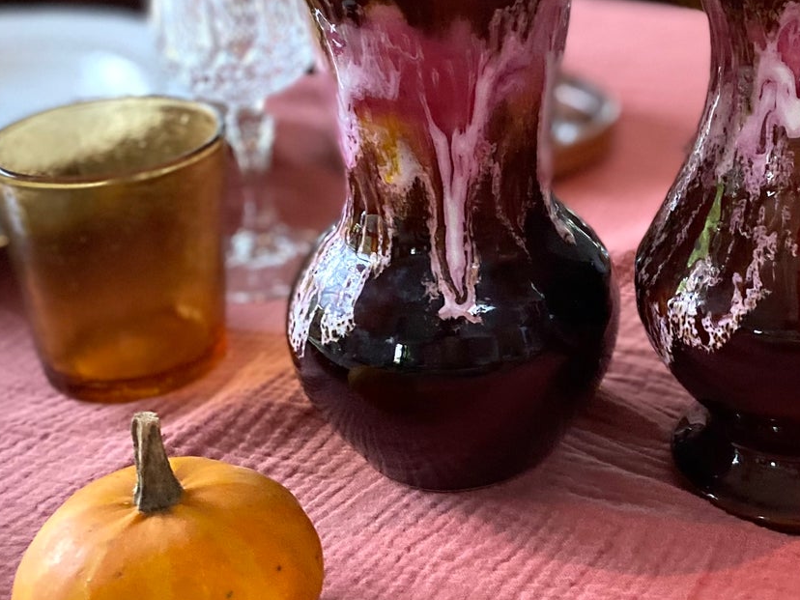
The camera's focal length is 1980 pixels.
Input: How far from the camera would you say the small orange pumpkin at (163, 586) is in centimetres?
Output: 46.5
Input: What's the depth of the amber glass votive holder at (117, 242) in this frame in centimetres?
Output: 58.9
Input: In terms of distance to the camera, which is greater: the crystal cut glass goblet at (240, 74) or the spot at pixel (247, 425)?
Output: crystal cut glass goblet at (240, 74)
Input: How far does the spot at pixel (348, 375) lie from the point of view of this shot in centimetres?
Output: 52.9
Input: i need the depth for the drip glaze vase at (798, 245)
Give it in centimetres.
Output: 51.2
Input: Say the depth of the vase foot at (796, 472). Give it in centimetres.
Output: 53.9
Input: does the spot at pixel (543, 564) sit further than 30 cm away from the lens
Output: yes
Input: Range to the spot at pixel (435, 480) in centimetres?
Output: 54.9
